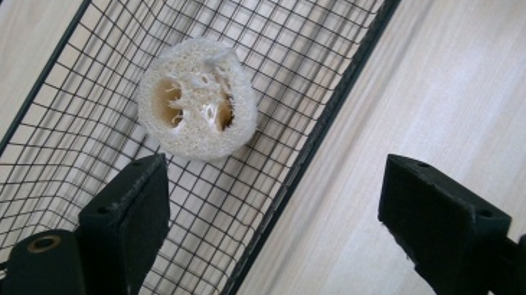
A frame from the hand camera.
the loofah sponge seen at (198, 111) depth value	0.157 m
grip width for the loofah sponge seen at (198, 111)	0.057 m
